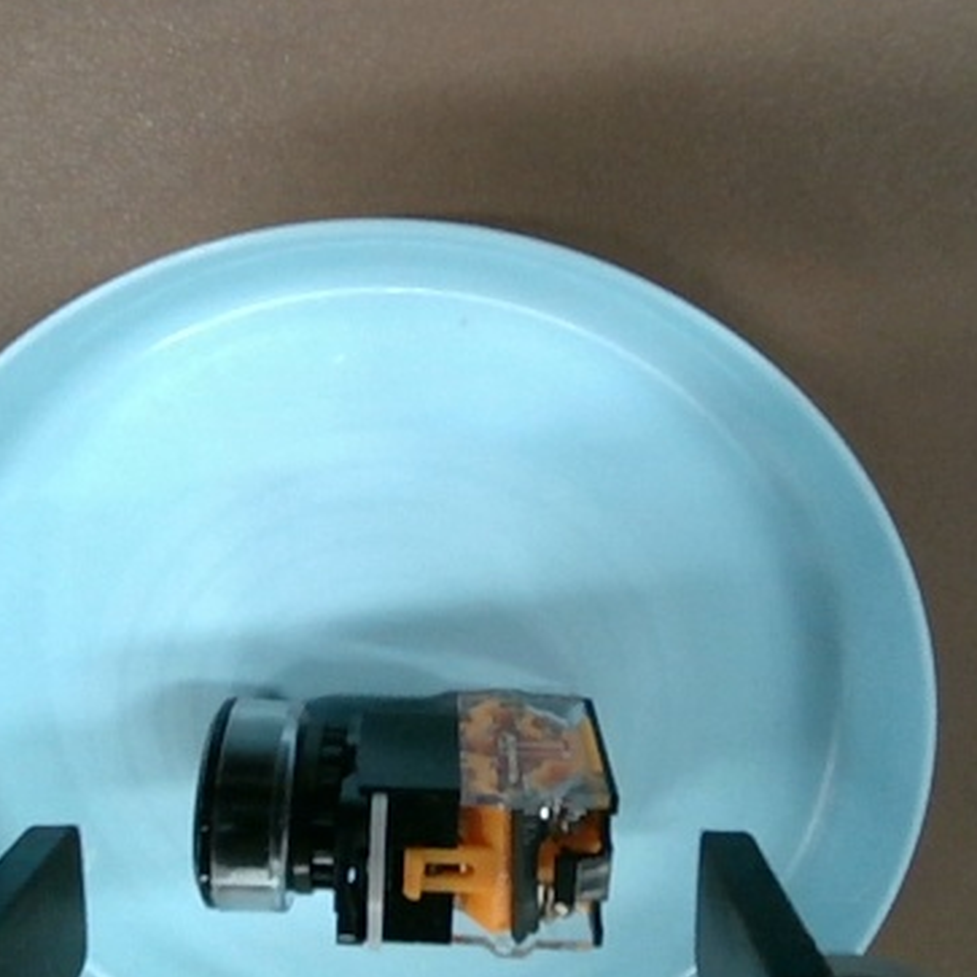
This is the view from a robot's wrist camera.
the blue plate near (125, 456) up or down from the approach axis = Up.
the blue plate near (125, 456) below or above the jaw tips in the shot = Above.
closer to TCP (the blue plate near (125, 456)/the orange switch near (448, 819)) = The orange switch.
